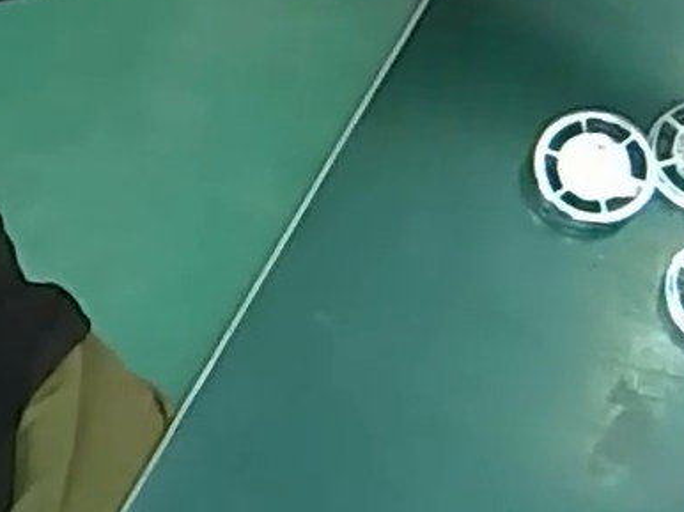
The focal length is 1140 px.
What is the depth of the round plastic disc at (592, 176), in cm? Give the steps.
Edge pixels: (530, 169), (656, 169)
True size ≈ 4.2 cm
Size in the image = 656 - 530 = 126 px
Depth = focal length × true size / size in the image = 1140 × 4.2 / 126 = 38.0 cm
